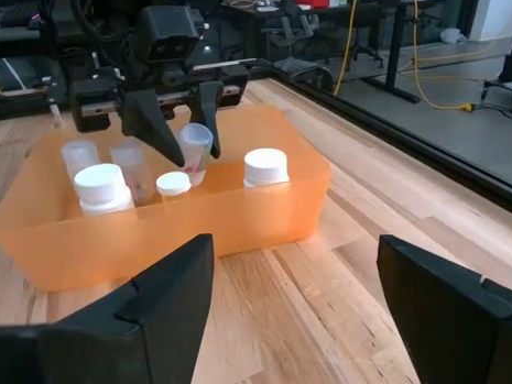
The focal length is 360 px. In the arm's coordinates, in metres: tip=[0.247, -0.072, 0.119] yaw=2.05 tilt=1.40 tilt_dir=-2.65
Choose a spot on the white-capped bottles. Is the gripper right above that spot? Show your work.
White-capped bottles: pixel (263, 166)
Where the gripper would land: below the image
Gap right in the image ≈ -0.016 m
Gap up in the image ≈ 0.164 m
Image right, in the arm's axes = (cos(yaw), sin(yaw)) = (cos(2.05), sin(2.05)) = (-0.461, 0.887)
Image up, in the arm's axes = (-sin(yaw), cos(yaw)) = (-0.887, -0.461)
Move = gap right × image right + gap up × image up = -0.016 × (-0.461, 0.887) + 0.164 × (-0.887, -0.461) = (-0.138, -0.090) m
Goal = tip + move = (0.247, -0.072) + (-0.138, -0.090) = (0.109, -0.162) m
Distance to move = √((-0.138)² + (-0.090)²) = 0.165 m
Lined up (within 0.02 m)? 0.165 ≥ 0.02, so no
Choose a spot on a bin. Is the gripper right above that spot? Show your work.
Bin: pixel (272, 221)
Where the gripper would land: below the image
Gap right in the image ≈ -0.011 m
Gap up in the image ≈ 0.146 m
Image right, in the arm's axes = (cos(yaw), sin(yaw)) = (cos(2.05), sin(2.05)) = (-0.461, 0.887)
Image up, in the arm's axes = (-sin(yaw), cos(yaw)) = (-0.887, -0.461)
Move = gap right × image right + gap up × image up = -0.011 × (-0.461, 0.887) + 0.146 × (-0.887, -0.461) = (-0.124, -0.077) m
Goal = tip + move = (0.247, -0.072) + (-0.124, -0.077) = (0.123, -0.149) m
Distance to move = √((-0.124)² + (-0.077)²) = 0.146 m
Lined up (within 0.02 m)? 0.146 ≥ 0.02, so no
